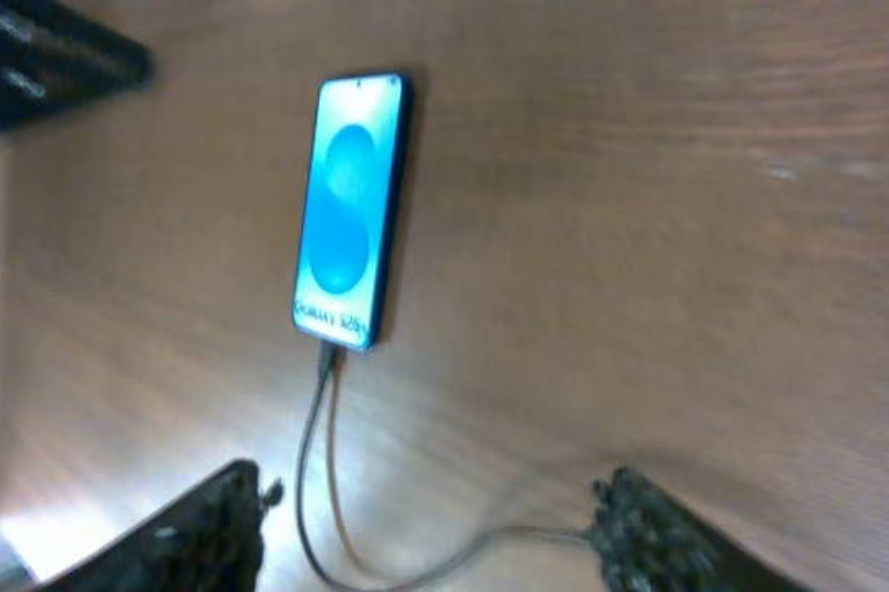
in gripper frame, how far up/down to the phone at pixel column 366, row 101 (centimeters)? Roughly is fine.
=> Move 4 cm up.
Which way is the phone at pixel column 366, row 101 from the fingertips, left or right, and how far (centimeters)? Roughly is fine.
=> I'd say 4 cm to the left.
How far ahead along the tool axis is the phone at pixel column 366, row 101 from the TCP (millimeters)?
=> The phone at pixel column 366, row 101: 257 mm.
